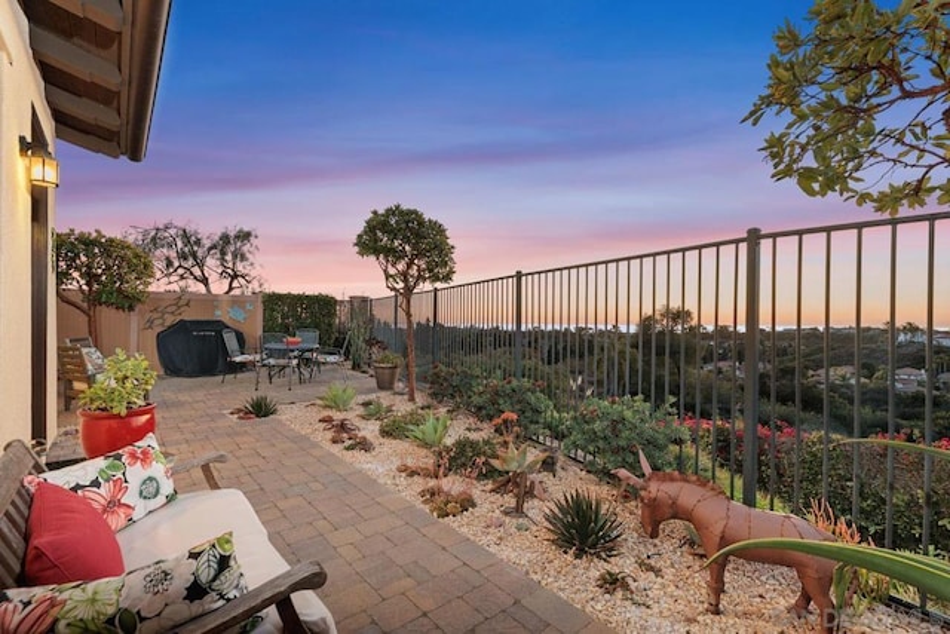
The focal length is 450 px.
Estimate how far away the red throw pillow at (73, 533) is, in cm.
127.6
